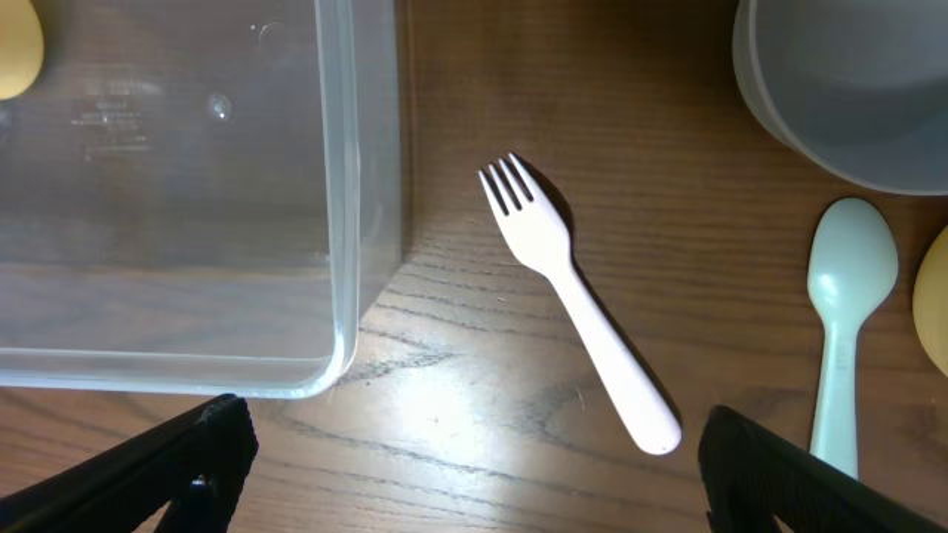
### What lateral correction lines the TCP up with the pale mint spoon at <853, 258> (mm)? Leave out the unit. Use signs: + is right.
158

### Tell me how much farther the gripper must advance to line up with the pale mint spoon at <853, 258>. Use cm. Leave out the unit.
11.0

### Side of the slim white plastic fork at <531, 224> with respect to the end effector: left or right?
right

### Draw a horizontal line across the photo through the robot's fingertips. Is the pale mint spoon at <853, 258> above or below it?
above

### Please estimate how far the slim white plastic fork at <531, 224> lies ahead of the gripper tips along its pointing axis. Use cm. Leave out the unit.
12.9

